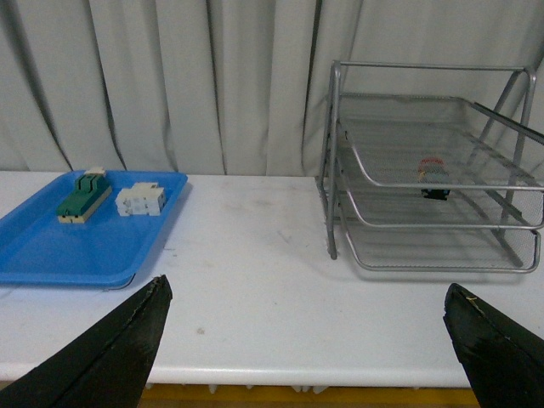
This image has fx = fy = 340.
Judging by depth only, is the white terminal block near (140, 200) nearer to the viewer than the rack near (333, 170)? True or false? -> False.
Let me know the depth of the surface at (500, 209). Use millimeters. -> 560 millimeters, roughly.
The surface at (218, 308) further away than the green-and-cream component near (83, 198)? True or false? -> False.
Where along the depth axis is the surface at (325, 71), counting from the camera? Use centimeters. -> Maybe 61.0 centimeters.
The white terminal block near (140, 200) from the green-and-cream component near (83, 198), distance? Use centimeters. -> Best guess: 11.9 centimeters.
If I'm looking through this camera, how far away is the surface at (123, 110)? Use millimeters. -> Approximately 652 millimeters.
